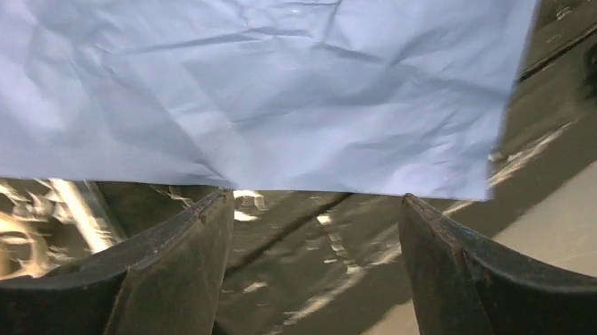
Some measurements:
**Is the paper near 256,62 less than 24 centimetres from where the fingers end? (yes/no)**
Yes

